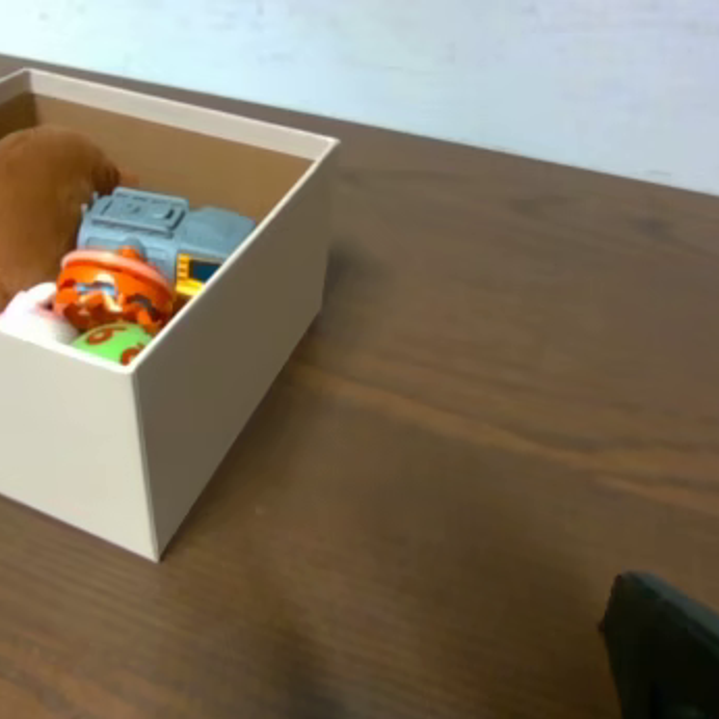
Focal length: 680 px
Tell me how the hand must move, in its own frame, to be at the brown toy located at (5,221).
left: 126 mm, then up: 7 mm, then forward: 230 mm

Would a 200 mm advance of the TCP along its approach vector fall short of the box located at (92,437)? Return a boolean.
false

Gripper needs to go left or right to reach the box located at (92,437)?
left

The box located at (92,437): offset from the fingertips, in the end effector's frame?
left: 64 mm, then down: 42 mm, then forward: 122 mm

